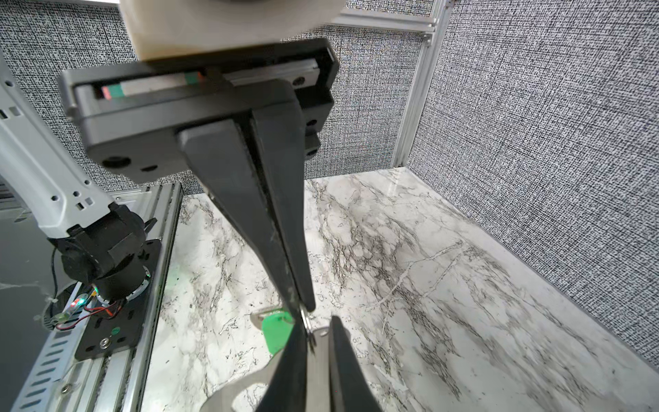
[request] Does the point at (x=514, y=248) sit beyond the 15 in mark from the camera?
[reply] Yes
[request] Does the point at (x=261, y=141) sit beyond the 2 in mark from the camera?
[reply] Yes
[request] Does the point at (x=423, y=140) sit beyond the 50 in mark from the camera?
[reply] No
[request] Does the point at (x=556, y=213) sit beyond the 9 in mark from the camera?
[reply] Yes
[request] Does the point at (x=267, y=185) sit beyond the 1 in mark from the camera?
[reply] Yes
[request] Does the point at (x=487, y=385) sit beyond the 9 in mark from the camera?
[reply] Yes
